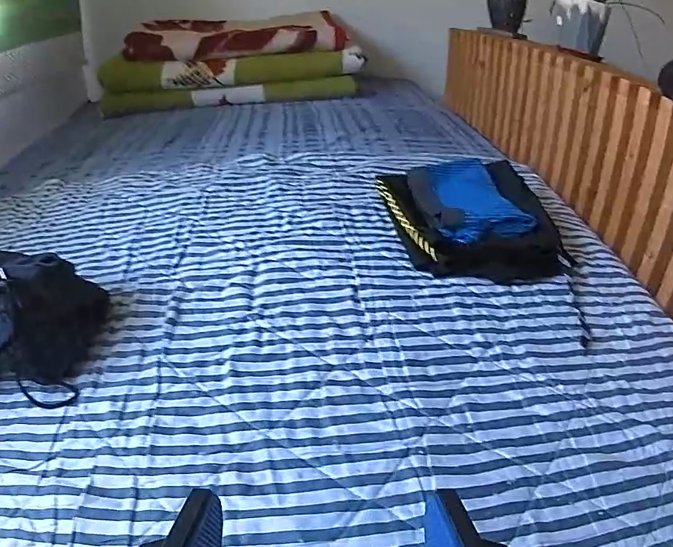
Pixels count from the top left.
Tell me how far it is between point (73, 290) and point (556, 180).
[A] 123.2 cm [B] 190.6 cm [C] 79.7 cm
C
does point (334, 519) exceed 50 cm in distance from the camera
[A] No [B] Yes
A
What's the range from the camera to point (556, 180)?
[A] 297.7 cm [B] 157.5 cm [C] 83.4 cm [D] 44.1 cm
C
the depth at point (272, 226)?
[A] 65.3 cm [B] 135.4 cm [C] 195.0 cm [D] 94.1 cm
A
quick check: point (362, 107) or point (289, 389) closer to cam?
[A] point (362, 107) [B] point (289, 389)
B
